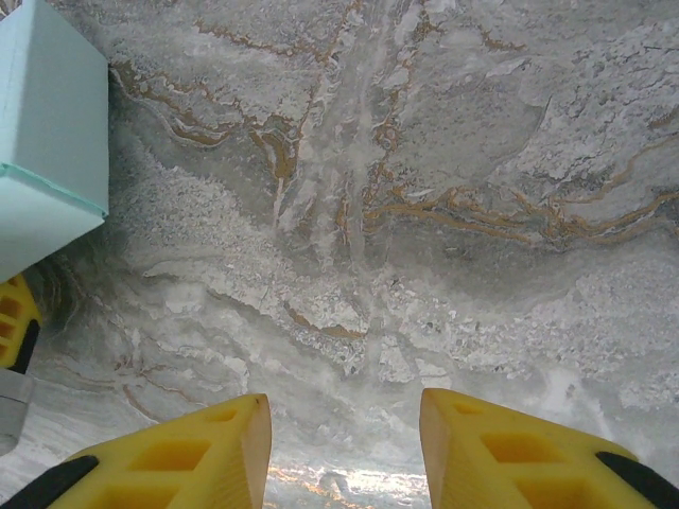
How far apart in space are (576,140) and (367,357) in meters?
0.12

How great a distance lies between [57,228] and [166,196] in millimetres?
51

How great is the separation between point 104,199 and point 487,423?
7.08 inches

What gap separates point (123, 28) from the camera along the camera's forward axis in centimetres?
21.8

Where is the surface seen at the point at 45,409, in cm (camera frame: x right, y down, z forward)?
(-16.9, 8.8, 23.4)

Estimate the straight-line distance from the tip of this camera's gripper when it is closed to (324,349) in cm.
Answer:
9.1

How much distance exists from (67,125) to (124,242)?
0.210ft

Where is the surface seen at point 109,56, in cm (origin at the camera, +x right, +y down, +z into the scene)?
(-12.4, -10.7, 22.1)

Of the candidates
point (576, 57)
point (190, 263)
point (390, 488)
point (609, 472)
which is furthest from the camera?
point (190, 263)

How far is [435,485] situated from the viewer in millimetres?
82

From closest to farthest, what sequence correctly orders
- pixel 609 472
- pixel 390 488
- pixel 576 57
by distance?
1. pixel 609 472
2. pixel 576 57
3. pixel 390 488

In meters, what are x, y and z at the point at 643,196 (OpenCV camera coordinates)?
(0.109, -0.021, 0.147)

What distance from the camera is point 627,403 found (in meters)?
0.15

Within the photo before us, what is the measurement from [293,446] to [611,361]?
5.33 inches

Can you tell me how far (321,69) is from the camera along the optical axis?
0.604ft

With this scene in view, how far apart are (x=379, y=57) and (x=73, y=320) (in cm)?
21.1

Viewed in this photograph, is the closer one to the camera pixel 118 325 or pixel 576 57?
pixel 576 57

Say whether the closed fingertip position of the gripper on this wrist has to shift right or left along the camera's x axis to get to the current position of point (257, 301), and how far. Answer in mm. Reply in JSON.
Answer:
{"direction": "left", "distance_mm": 40}

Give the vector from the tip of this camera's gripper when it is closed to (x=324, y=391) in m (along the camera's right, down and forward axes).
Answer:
(-0.008, 0.025, 0.090)

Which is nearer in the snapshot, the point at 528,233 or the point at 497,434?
the point at 497,434

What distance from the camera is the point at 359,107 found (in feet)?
0.59

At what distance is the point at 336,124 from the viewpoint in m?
0.18

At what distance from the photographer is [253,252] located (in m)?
0.19

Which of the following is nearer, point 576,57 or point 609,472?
point 609,472

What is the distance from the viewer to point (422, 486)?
17.0 centimetres

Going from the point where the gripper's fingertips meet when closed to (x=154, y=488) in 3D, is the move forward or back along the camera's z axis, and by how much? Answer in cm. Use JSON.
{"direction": "back", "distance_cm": 3.5}

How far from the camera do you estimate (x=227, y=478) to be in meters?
0.06
